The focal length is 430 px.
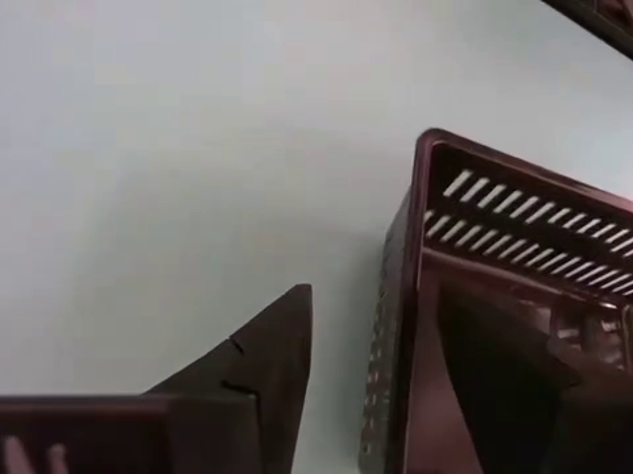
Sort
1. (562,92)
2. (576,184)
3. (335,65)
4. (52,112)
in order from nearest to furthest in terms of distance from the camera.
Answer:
(576,184)
(52,112)
(335,65)
(562,92)

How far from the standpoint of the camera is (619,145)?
0.762 feet

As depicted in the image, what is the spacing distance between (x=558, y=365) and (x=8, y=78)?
0.177 metres

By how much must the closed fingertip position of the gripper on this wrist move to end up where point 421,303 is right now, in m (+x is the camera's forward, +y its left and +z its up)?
(0.048, -0.021, -0.006)

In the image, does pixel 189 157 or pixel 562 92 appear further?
pixel 562 92

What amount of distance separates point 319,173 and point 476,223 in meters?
0.063

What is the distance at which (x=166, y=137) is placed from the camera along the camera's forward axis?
0.156 meters

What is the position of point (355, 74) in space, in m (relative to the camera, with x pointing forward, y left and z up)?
(0.193, -0.018, 0.074)

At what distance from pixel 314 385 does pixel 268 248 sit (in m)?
0.049

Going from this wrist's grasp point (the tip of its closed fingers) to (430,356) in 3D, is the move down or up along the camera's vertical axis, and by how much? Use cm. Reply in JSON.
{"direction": "down", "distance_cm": 2.4}

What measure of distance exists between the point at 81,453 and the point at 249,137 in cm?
14.2

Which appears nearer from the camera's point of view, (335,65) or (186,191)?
(186,191)

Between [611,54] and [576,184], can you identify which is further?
[611,54]

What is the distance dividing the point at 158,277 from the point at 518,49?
22.7 centimetres

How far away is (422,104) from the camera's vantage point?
19.9 centimetres

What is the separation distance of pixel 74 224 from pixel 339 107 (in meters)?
0.110

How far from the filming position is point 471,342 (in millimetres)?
82

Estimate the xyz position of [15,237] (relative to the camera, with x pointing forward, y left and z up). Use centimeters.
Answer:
(13.1, 8.8, 0.0)

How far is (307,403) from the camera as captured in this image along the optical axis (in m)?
0.137

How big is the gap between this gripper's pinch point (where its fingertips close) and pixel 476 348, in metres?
0.031

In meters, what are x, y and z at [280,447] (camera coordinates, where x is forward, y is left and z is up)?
(0.074, 0.006, -0.036)

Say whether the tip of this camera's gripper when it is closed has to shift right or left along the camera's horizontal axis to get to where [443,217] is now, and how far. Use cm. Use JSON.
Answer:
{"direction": "right", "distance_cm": 2.5}

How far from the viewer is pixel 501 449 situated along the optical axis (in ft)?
0.236

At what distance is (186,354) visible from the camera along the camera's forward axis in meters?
0.133

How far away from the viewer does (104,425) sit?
0.113ft

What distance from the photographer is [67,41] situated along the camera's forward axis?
0.517ft

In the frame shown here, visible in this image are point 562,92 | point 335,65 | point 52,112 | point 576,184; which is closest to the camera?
point 576,184
